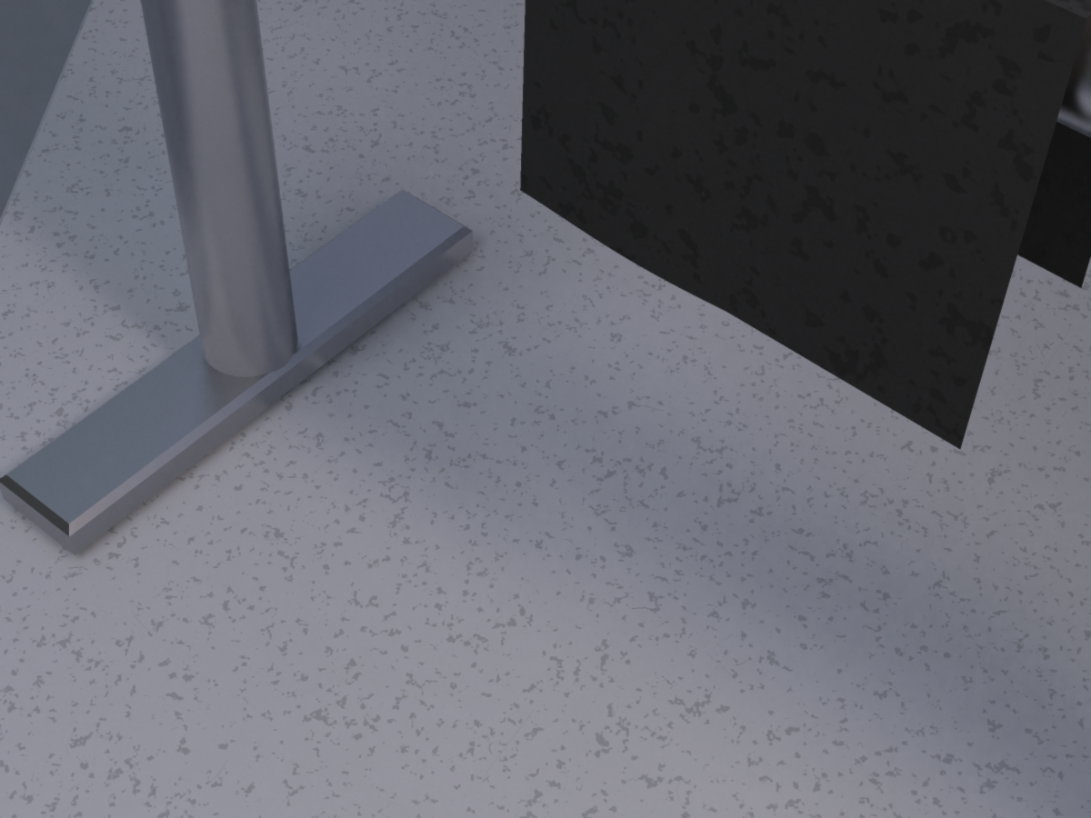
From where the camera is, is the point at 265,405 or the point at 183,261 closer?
the point at 265,405

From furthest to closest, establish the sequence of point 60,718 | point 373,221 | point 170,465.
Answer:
point 373,221
point 170,465
point 60,718

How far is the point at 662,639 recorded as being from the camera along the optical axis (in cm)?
48.4

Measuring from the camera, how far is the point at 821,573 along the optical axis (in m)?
0.500

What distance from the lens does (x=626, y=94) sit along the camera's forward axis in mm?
339

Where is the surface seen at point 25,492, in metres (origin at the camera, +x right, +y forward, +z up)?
(-0.140, 0.500, -0.022)

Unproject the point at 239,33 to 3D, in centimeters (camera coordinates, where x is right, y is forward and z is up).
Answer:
(-7.4, 44.8, 9.1)

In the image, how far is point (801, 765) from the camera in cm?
45.9

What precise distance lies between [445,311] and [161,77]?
5.37 inches

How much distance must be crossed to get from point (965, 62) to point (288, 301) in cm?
27.4

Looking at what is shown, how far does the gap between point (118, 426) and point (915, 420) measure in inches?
10.20

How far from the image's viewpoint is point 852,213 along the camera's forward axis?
1.042ft

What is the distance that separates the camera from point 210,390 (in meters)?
0.526

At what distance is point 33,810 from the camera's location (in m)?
0.448

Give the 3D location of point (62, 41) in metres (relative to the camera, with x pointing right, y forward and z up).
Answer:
(-0.497, 1.914, 0.379)

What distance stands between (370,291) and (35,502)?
118 millimetres

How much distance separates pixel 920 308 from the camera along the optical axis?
1.046ft

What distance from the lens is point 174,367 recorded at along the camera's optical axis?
53.2 centimetres

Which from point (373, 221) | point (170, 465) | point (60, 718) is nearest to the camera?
point (60, 718)

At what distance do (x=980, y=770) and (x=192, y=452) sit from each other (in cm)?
22.7

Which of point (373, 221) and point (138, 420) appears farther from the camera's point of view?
point (373, 221)

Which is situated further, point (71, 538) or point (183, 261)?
point (183, 261)

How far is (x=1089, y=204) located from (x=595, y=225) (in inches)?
3.69
